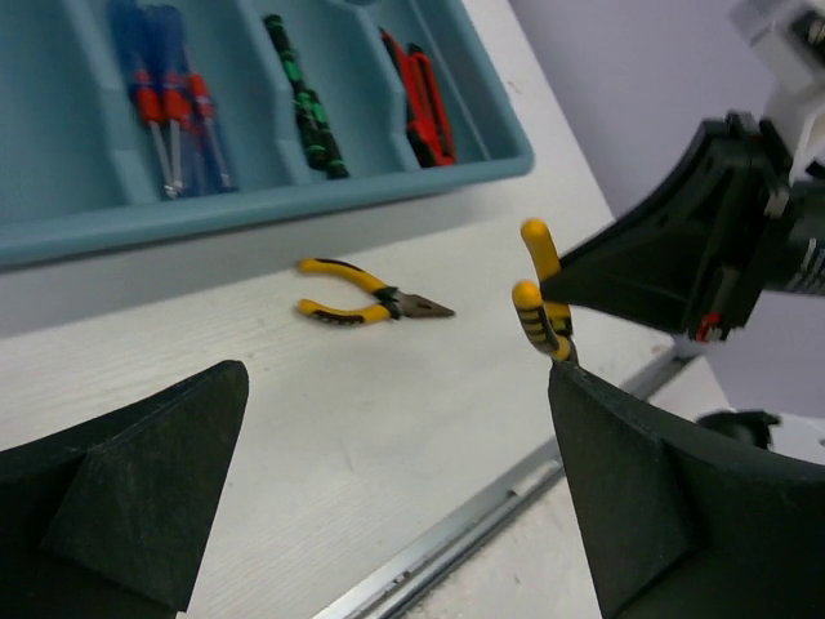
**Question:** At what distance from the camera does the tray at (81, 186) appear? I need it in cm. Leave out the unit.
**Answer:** 33.5

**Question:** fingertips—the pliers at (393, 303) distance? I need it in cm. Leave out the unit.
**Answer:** 30.8

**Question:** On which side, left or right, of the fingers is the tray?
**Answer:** left

